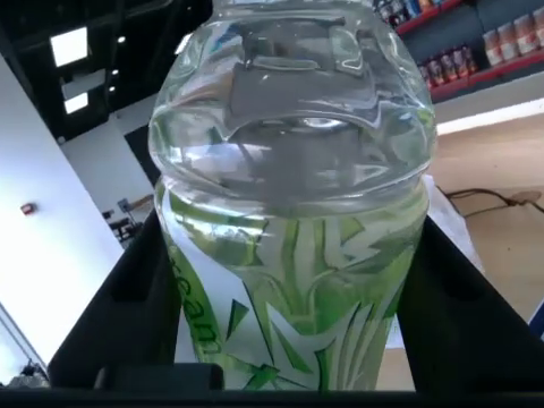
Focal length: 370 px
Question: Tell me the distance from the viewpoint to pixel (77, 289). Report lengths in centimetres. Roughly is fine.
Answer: 273 cm

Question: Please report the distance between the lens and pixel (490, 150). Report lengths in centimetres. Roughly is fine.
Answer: 62 cm

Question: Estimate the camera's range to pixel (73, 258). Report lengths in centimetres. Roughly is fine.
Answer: 272 cm

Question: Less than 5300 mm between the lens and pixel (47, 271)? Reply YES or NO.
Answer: YES

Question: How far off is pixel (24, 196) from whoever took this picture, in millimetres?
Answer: 2592 mm

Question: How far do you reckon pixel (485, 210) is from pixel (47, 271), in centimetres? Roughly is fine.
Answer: 288 cm

